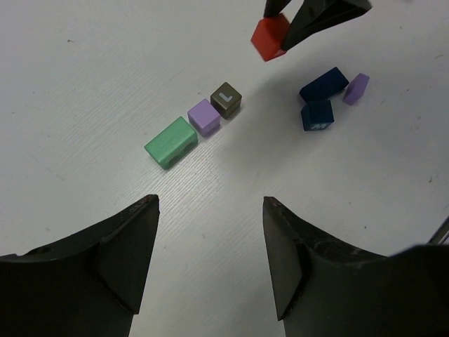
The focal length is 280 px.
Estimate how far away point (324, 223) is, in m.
0.341
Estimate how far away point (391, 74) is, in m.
0.384
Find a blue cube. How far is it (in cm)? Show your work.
Location: (317, 116)
Endpoints: (315, 101), (319, 129)
Span in pixels = √((319 - 315)² + (129 - 101)²) = 28 px
Real span ≈ 3.6 cm
Depth = focal length · real span / span in pixels = 280 · 3.6 / 28 = 36.0 cm
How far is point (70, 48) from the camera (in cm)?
38.2
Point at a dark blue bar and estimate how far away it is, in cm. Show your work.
Location: (323, 83)
Endpoints: (305, 100), (343, 75)
Span in pixels = √((343 - 305)² + (100 - 75)²) = 45 px
Real span ≈ 6.1 cm
Depth = focal length · real span / span in pixels = 280 · 6.1 / 45 = 38.0 cm
